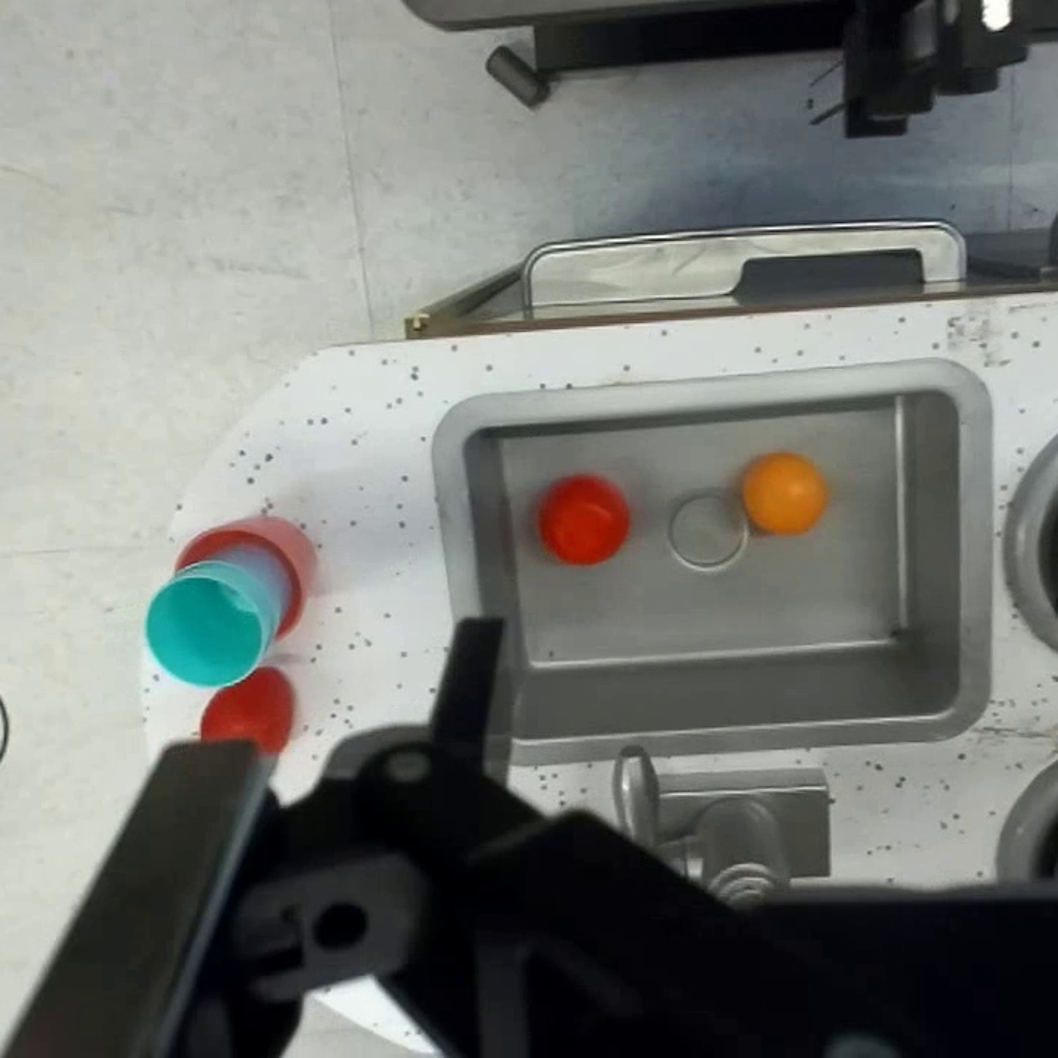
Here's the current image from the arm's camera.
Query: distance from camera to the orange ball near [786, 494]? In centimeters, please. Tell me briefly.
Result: In camera coordinates, the orange ball near [786, 494] has a depth of 53.0 cm.
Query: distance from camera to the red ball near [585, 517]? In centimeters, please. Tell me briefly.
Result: In camera coordinates, the red ball near [585, 517] has a depth of 53.5 cm.
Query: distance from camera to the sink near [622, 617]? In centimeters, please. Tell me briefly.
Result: In camera coordinates, the sink near [622, 617] has a depth of 57.8 cm.
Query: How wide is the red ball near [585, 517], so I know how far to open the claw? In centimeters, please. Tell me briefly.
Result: Measured across, the red ball near [585, 517] comes to 4.7 cm.
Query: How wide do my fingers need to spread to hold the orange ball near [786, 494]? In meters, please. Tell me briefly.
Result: A grasp on the orange ball near [786, 494] requires a jaw opening of about 0.043 m.
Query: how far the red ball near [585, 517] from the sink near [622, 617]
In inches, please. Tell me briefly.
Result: The 3D distance between the red ball near [585, 517] and the sink near [622, 617] comes to 2.8 in.
